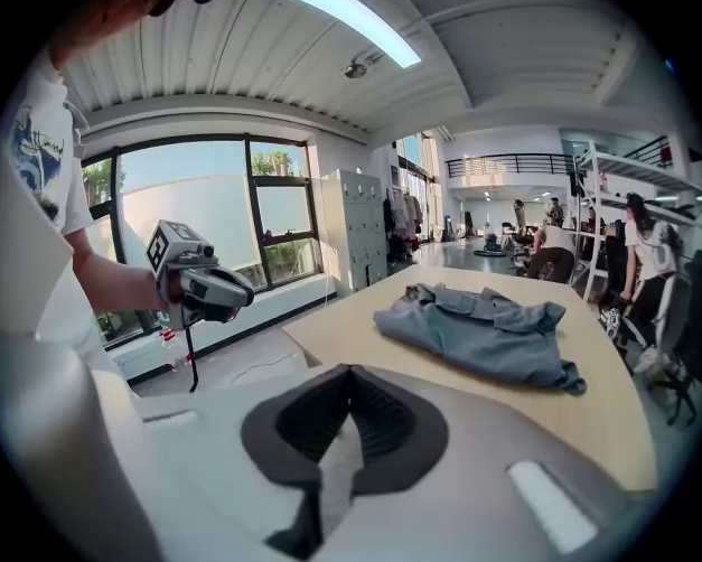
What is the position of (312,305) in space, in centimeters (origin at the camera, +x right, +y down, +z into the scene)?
(-57.6, 36.5, 249.4)

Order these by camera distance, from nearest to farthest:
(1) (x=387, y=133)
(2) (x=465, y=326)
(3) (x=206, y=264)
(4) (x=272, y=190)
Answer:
(3) (x=206, y=264)
(2) (x=465, y=326)
(4) (x=272, y=190)
(1) (x=387, y=133)

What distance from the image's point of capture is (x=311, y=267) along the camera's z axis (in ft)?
9.19

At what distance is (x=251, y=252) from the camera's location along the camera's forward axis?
204.8cm

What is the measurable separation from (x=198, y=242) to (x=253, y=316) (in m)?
2.00

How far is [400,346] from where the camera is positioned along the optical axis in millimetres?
399

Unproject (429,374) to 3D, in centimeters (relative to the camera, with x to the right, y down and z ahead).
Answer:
(16.0, 19.0, 29.8)

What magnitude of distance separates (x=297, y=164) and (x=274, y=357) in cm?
271.4

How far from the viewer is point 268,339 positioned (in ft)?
5.80

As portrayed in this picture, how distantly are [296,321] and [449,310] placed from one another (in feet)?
1.69

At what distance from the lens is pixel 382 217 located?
2676mm

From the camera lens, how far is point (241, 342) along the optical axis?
1.75 metres

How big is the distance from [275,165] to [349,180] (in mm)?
1129

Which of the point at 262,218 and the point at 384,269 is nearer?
the point at 262,218

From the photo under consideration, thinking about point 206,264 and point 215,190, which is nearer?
point 206,264

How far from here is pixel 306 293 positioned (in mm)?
2401

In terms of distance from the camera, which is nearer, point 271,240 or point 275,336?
point 275,336

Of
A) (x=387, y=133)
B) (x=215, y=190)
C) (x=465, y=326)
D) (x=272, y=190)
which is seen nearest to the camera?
(x=465, y=326)

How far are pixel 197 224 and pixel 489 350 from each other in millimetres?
2583

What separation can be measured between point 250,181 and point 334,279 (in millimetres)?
1845

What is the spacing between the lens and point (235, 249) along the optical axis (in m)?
1.90

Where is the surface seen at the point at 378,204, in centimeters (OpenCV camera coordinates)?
(45.4, -124.7, 257.9)

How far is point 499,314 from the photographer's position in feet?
1.21
